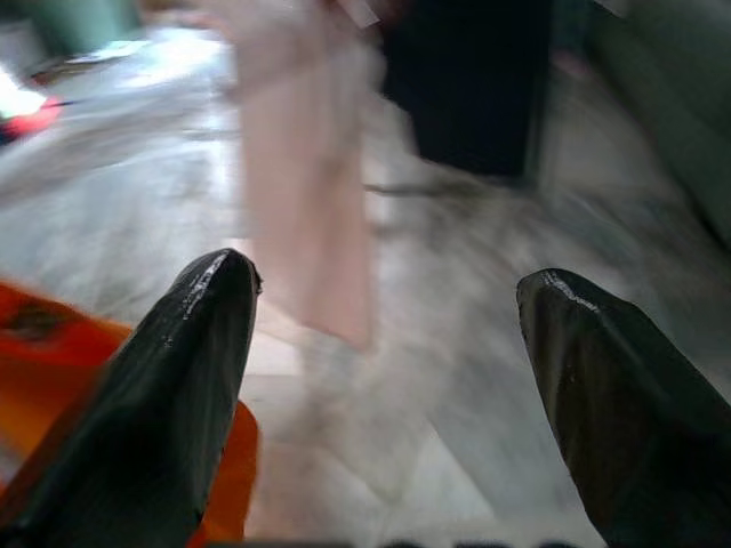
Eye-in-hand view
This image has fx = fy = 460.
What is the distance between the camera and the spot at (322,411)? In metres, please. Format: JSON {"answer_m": 0.829}
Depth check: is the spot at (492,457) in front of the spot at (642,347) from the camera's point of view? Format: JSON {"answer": false}
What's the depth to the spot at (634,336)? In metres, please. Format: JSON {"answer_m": 0.068}
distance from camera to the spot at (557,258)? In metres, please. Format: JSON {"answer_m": 1.002}
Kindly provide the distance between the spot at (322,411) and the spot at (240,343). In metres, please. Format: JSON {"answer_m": 0.782}
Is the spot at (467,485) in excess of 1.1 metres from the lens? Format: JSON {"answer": false}
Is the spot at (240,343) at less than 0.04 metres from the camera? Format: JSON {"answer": false}
